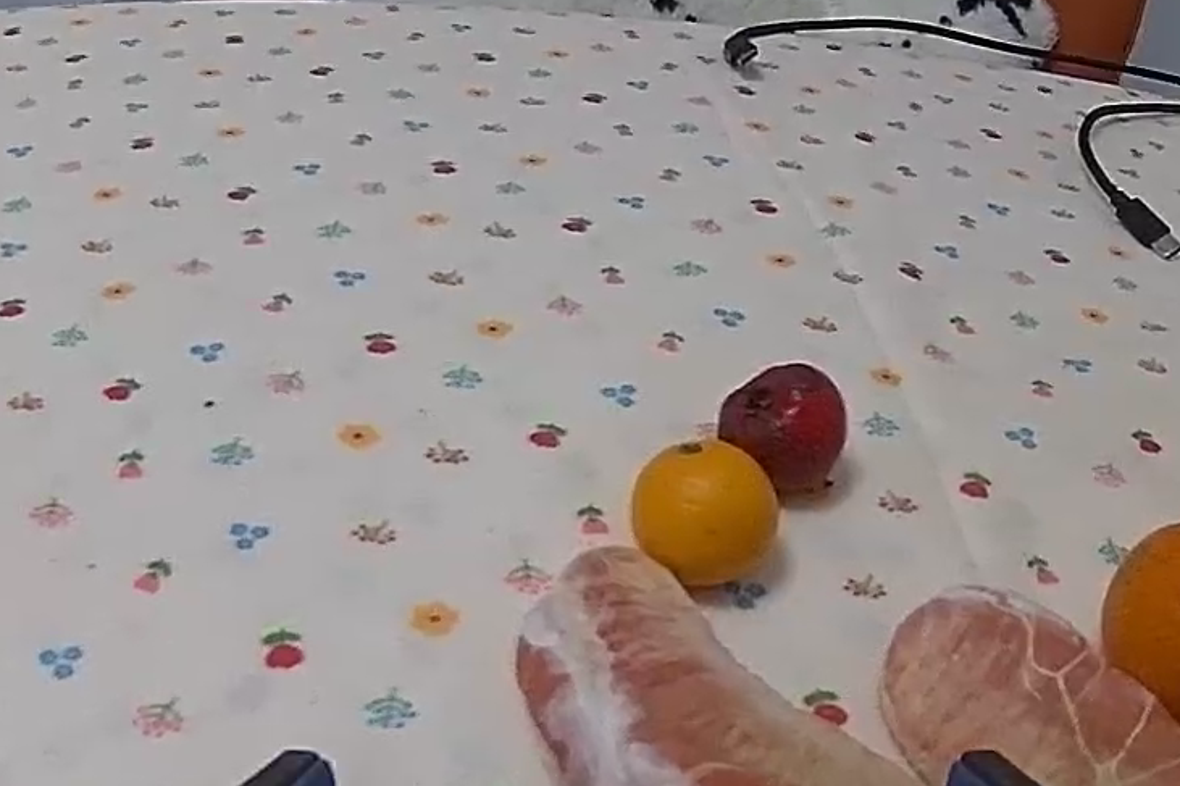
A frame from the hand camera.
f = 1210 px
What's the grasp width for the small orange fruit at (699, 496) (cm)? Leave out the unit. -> 2.6
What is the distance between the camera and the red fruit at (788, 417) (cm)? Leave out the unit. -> 22.3
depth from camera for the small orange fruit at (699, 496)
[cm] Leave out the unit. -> 20.1
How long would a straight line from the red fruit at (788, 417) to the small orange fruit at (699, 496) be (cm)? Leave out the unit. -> 3.1
